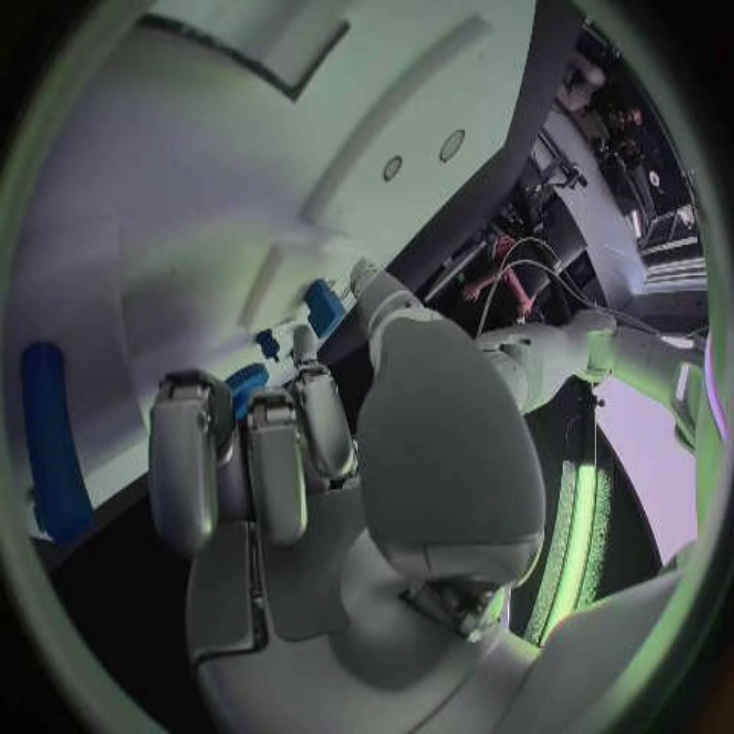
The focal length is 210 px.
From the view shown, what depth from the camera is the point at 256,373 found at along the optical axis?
16.7 cm

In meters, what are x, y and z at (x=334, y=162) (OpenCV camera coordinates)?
(-0.012, -0.067, 0.068)

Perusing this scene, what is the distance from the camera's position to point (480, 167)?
0.16 meters

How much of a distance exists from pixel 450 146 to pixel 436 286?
5.040 feet

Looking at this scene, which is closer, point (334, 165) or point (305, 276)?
point (334, 165)

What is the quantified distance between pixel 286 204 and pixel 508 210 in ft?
2.05

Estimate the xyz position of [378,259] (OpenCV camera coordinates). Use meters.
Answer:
(0.015, -0.082, 0.184)

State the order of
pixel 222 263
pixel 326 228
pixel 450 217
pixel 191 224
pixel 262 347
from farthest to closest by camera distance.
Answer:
pixel 450 217 → pixel 262 347 → pixel 326 228 → pixel 222 263 → pixel 191 224

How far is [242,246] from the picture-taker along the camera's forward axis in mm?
71

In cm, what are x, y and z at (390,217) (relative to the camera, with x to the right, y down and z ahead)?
(2.0, -8.5, 13.1)

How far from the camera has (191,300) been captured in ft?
0.22

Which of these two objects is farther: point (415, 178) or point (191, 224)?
point (415, 178)

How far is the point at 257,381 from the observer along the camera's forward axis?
16.7 cm

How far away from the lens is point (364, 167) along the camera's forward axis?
0.244 feet

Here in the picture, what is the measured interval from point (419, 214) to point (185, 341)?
0.19m

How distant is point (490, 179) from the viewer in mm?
202

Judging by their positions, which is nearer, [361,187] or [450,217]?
[361,187]

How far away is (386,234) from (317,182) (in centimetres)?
9.1

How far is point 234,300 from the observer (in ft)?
0.30

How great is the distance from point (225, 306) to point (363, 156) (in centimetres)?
8.6

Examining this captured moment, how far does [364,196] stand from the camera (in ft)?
0.30

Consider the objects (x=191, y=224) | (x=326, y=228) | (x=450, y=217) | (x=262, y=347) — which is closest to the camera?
(x=191, y=224)

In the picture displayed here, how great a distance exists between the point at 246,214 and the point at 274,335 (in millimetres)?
106
